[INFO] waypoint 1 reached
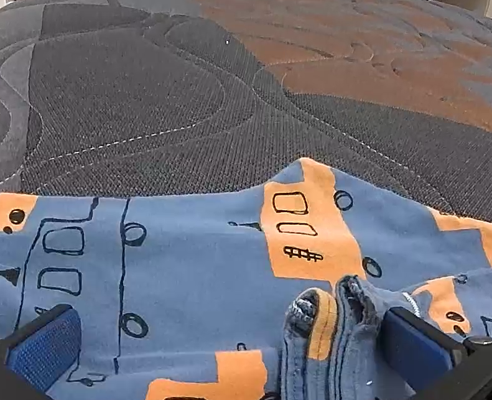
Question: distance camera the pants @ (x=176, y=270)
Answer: 7.0 inches

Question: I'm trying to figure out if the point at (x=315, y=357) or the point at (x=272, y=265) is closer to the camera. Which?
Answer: The point at (x=315, y=357)

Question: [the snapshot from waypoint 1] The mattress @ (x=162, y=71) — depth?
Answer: 15.7 inches

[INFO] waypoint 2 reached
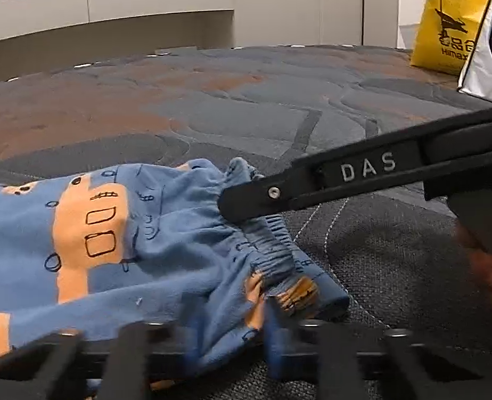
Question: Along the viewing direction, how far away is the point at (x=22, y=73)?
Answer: 72.4 inches

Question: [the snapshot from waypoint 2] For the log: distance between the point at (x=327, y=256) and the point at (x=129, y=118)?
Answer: 16.4 inches

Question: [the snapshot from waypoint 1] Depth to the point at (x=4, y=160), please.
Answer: 10.2 inches

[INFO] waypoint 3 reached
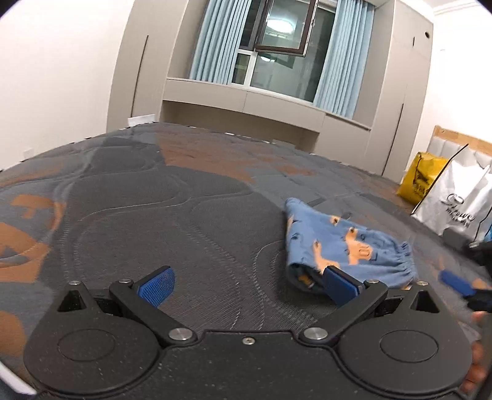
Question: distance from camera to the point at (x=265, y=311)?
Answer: 9.1 inches

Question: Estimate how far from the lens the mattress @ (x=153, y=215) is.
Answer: 13.8 inches

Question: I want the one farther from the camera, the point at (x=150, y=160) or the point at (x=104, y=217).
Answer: The point at (x=150, y=160)

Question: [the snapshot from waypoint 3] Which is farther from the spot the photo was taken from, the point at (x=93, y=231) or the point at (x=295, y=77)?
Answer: The point at (x=295, y=77)

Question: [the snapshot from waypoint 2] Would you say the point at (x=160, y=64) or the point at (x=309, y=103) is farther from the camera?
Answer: The point at (x=160, y=64)

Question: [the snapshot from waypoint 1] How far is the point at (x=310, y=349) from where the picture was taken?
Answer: 5.8 inches

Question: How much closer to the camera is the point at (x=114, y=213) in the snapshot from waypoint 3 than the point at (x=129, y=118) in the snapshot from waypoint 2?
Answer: 9.4 inches

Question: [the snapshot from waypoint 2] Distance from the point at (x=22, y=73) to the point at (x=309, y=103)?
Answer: 73.8 inches

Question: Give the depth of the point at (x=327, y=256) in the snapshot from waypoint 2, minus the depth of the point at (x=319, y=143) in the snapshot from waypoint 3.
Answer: -65.0 inches

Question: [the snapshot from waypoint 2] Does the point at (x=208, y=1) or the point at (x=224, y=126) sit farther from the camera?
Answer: The point at (x=208, y=1)

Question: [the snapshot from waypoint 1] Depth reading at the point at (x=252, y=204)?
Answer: 8.6 inches

